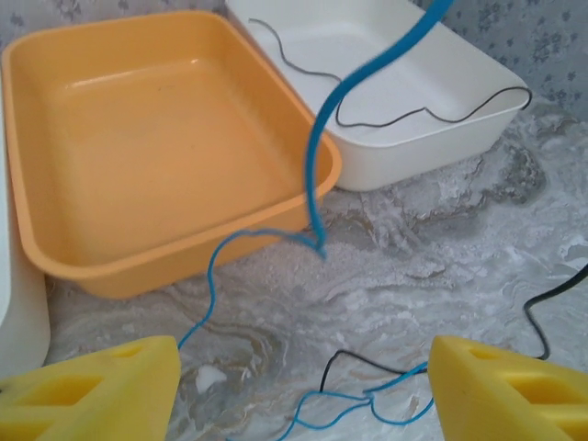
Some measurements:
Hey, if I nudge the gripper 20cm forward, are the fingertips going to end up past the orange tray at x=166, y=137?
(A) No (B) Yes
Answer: A
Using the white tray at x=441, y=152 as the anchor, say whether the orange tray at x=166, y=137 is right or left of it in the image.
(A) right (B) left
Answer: B
